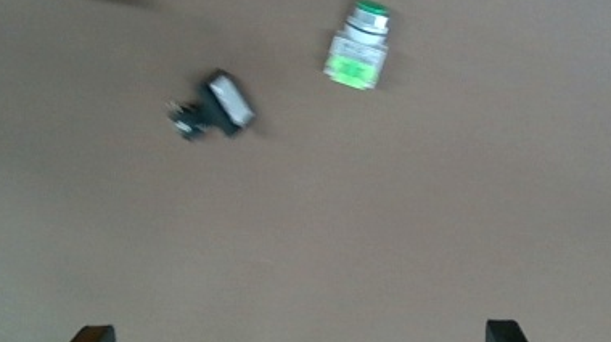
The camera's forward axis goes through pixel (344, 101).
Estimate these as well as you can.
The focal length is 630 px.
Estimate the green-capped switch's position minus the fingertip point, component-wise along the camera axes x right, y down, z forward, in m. (0.022, -0.101, 0.309)
